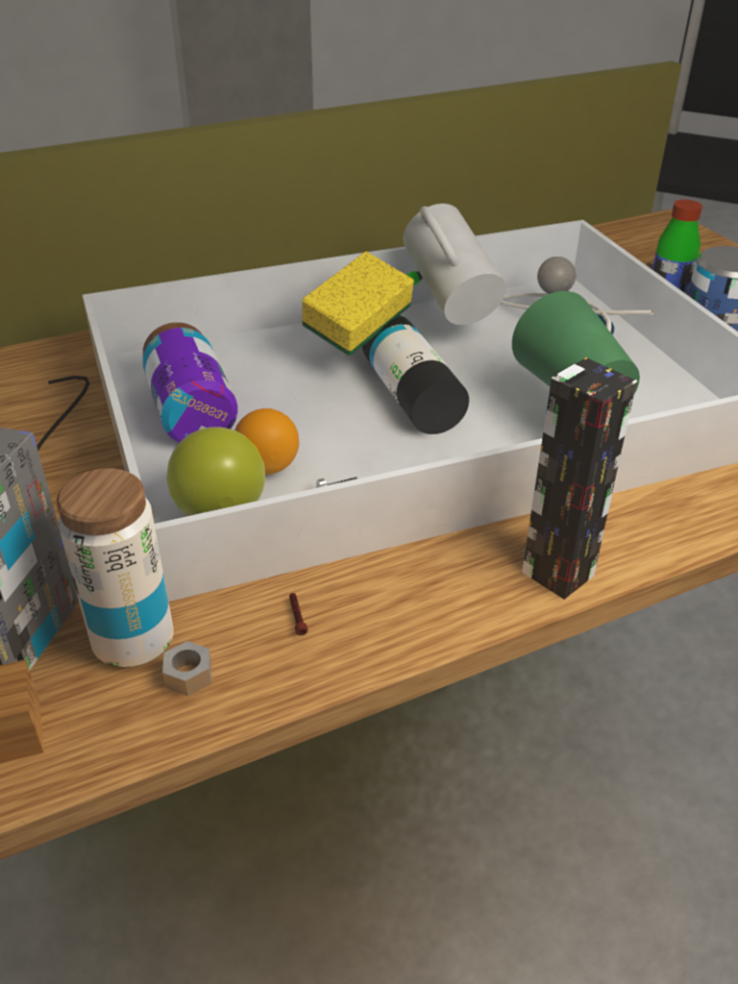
Question: In terms of distance to the camera, which is greater: the cup at (566, 338) or the bolt at (298, 617)?
Answer: The cup

Question: What is the depth value of pixel (504, 591)? Round it.
Answer: 73cm

Question: Which lies at a shorter distance from the camera: the nut at (189, 677) or the sponge at (356, 303)?
Answer: The nut

Question: Range to pixel (411, 459)? Round it.
Answer: 86cm

Question: How far away from the viewer does pixel (49, 511) sit? Round it.
Answer: 65cm

Question: Tell me the distance from the viewpoint to pixel (65, 71). Round it.
Answer: 290cm

Question: Taking pixel (201, 470) as the closer one, how much farther is pixel (371, 289)? Round it.
Answer: 19cm

Question: need distance pixel (411, 459) to pixel (700, 437)
Round it.
Answer: 26cm

